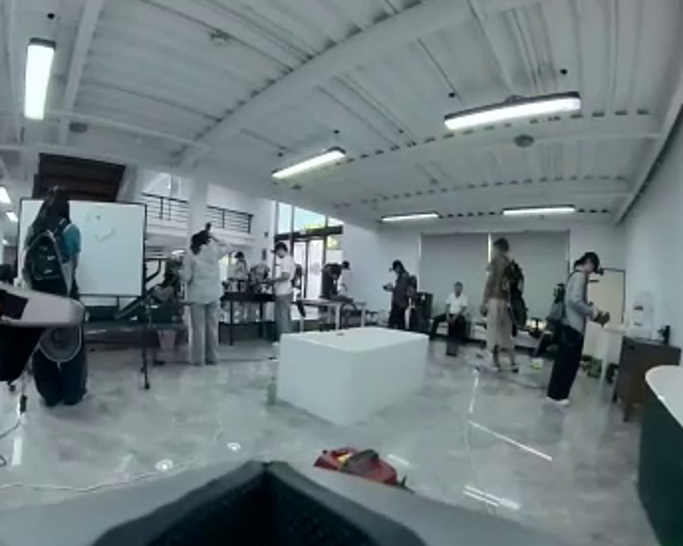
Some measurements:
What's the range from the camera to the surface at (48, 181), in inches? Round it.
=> 116 in.
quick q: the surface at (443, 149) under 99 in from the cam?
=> No
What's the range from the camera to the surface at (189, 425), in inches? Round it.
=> Depth: 65 in.
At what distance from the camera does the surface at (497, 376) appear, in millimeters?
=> I'd say 3943 mm.
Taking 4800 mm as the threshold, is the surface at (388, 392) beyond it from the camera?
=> No
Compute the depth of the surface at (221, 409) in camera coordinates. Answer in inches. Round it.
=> Roughly 79 in.
